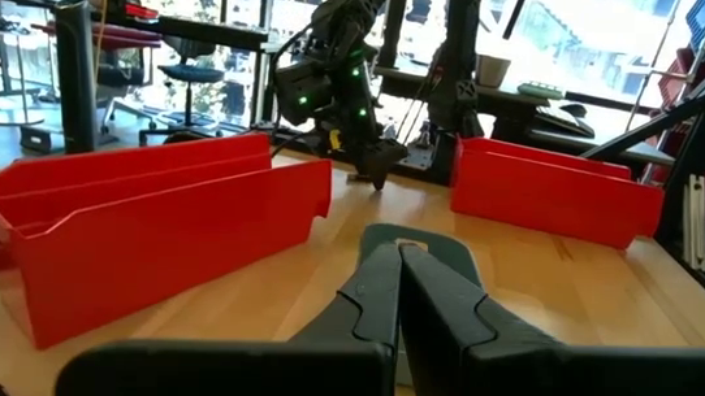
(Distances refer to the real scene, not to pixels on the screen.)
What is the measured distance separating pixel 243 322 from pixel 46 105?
4089 mm

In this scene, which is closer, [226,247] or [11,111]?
[226,247]

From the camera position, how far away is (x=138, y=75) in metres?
3.431

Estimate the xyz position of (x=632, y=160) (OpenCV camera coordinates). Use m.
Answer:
(0.673, -0.091, 1.008)

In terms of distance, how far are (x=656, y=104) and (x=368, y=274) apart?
3.285 meters

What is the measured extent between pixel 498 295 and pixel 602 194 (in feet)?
0.891

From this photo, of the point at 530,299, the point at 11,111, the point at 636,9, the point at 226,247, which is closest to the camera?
the point at 226,247

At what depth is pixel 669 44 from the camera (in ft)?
7.998

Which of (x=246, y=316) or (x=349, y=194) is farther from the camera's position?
(x=349, y=194)

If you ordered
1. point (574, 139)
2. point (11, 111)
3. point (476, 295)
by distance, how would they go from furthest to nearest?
point (11, 111), point (574, 139), point (476, 295)

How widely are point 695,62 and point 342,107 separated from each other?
2018 millimetres

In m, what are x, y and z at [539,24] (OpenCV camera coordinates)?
(1.323, -1.237, 2.955)

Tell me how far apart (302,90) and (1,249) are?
14.26 inches

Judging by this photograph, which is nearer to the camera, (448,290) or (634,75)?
(448,290)

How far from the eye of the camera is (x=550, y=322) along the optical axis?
435 millimetres

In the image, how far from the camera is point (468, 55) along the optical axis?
658 mm

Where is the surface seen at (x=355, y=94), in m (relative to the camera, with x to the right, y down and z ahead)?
(0.004, -0.143, 0.575)

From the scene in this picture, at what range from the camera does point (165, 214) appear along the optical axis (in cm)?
32.4

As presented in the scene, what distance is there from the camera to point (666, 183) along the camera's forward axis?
70.7 centimetres

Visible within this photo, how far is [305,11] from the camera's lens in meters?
3.176

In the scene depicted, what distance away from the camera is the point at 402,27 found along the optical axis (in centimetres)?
111.1

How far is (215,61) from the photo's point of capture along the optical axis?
335.4cm

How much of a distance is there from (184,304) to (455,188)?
43.8 centimetres
